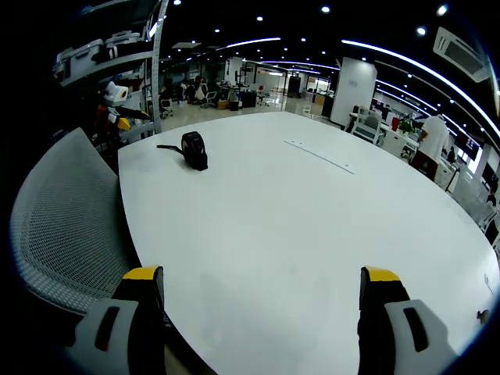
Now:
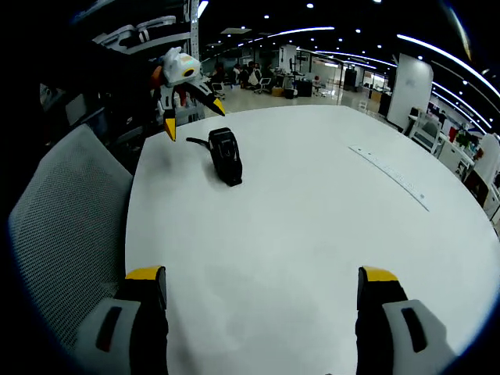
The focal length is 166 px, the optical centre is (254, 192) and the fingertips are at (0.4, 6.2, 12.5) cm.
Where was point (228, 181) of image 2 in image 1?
[198, 167]
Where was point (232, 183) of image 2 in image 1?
[202, 168]
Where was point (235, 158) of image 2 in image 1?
[202, 152]
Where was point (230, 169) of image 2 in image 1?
[199, 159]
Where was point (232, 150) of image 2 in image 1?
[201, 145]
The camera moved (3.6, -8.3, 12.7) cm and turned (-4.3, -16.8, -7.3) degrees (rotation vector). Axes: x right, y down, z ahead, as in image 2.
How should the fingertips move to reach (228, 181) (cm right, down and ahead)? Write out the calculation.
In image 1: (198, 167)
Lens distortion: small
Without the rotation = (198, 167) rotated by (4.3, 16.8, 7.3) degrees = (252, 152)
Shift in y = 152 - 181 = -29 px
Pixels from centre = 152 - 192 = -40 px
Depth = (focal length * move down - pixels from centre * move ahead) / shift = (166 * (-8.3) - (-40) * 12.7) / (-29) = (-1377.8 - (-508)) / (-29) = -869.8 / (-29) = 30.0 cm
Right of the camera ≈ -4.9 cm
Down from the camera ≈ -2.1 cm
Offset = (right, down, depth) - fingertips = (-4.9, -2.1, 30.0) - (0.4, 6.2, 12.5) = (-5.3, -8.3, 17.5) cm
Between the fingers? no
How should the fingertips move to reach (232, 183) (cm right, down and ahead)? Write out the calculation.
In image 1: (202, 168)
Lens distortion: small
Without the rotation = (202, 168) rotated by (4.3, 16.8, 7.3) degrees = (256, 153)
Shift in y = 153 - 183 = -30 px
Pixels from centre = 153 - 192 = -39 px
Depth = (focal length * move down - pixels from centre * move ahead) / shift = (166 * (-8.3) - (-39) * 12.7) / (-30) = (-1377.8 - (-495.3)) / (-30) = -882.5 / (-30) = 29.4 cm
Right of the camera = (x - centre x) * depth / focal length = (232 - 254) * 29.4 / 166 = -3.9 cm
Down from the camera = (y - centre y) * depth / focal length = (183 - 192) * 29.4 / 166 = -1.6 cm
Offset = (right, down, depth) - fingertips = (-3.9, -1.6, 29.4) - (0.4, 6.2, 12.5) = (-4.3, -7.8, 16.9) cm
Between the fingers? no
